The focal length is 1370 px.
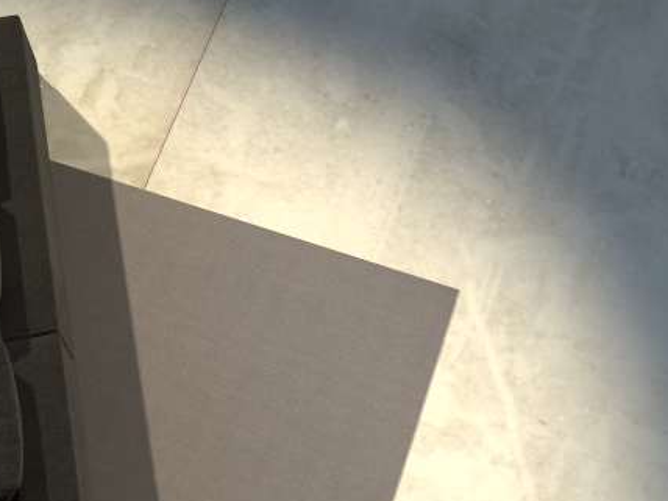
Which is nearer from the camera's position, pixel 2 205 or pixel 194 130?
pixel 2 205

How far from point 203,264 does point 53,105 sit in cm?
112

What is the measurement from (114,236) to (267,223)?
712mm

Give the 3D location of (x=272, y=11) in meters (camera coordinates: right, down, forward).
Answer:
(-0.31, -1.22, 6.95)

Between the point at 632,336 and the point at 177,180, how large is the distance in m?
2.28

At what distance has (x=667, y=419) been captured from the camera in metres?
6.21

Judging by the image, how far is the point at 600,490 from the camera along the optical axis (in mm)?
6093

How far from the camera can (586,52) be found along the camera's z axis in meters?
6.89

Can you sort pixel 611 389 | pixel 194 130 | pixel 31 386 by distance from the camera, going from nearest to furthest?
pixel 31 386 → pixel 611 389 → pixel 194 130

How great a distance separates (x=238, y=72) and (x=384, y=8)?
83 cm

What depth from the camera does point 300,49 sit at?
6.87 metres

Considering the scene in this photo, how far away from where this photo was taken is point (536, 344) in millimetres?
6331

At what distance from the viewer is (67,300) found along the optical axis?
637cm

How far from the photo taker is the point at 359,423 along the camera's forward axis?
6181 millimetres

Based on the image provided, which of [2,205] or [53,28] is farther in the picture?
[53,28]

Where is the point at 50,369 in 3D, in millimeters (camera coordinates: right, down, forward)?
(-1142, 474, 5683)

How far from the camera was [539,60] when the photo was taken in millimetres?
6866

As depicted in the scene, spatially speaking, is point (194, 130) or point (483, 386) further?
point (194, 130)

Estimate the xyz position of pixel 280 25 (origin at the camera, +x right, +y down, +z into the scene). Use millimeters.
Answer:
(-272, -1141, 6917)

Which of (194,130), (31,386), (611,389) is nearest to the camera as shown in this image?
(31,386)

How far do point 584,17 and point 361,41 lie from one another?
45.9 inches

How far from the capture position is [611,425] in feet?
20.3

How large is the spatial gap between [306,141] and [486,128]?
2.91 feet
